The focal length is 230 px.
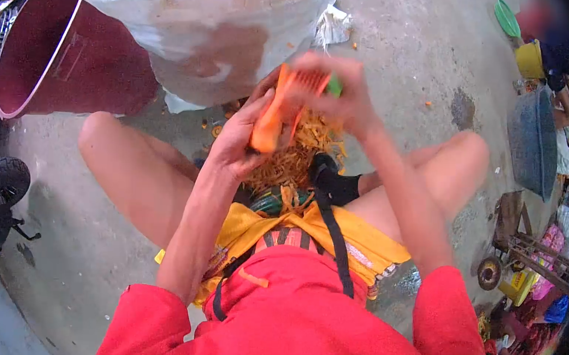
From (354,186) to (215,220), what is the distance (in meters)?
0.402

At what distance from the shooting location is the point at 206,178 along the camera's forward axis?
0.308 metres

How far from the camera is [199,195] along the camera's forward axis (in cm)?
30.9

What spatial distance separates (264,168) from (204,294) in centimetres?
48.3

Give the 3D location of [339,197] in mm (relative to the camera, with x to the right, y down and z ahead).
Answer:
(151, 55, 614)

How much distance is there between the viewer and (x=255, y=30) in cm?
32.8

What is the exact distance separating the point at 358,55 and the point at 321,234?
70.4cm

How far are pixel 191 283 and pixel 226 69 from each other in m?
0.423

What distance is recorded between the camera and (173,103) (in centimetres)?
67.3

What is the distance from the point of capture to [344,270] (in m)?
0.359

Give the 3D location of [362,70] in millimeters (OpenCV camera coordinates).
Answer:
(99, -129, 249)

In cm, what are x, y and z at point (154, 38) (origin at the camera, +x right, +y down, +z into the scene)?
(-22.3, -25.1, 30.3)

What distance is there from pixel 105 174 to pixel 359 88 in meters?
0.398

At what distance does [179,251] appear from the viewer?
0.306 metres

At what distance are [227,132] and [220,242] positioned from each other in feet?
0.650

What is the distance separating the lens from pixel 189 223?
1.015 feet

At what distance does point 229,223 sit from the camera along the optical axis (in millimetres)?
410

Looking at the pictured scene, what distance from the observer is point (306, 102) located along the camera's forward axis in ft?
0.884
